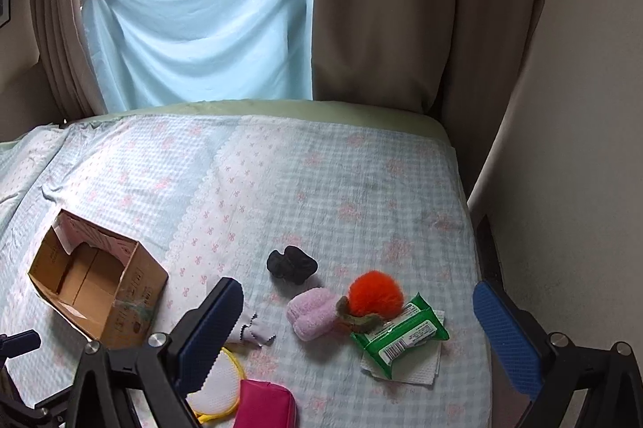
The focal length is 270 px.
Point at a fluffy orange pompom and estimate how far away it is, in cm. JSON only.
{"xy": [374, 291], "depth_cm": 31.2}
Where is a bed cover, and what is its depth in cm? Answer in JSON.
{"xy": [213, 193], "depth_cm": 49.4}
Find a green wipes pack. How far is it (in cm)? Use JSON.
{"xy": [416, 326], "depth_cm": 30.5}
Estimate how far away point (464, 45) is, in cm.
56.0
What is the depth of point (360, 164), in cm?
56.2
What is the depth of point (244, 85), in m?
0.94
